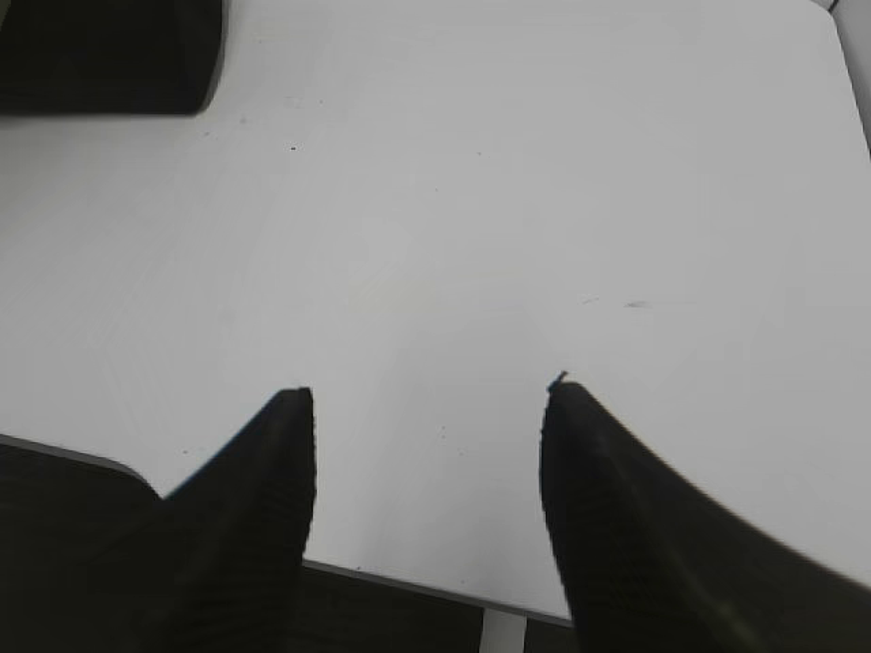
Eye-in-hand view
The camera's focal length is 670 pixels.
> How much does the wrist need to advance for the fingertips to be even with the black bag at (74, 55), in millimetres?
325 millimetres
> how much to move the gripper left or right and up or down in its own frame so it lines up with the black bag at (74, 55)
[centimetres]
20.3 centimetres left, then 4.2 centimetres up
